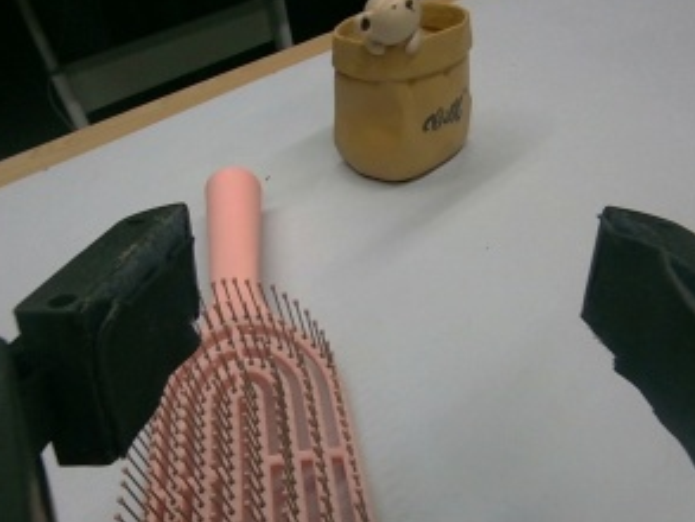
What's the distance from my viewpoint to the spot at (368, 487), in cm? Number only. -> 16.7
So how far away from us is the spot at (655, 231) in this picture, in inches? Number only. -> 3.4
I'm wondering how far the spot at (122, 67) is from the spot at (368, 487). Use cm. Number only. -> 171.6
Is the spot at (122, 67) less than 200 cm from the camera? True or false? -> true
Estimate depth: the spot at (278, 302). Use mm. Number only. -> 236
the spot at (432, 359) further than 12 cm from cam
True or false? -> true
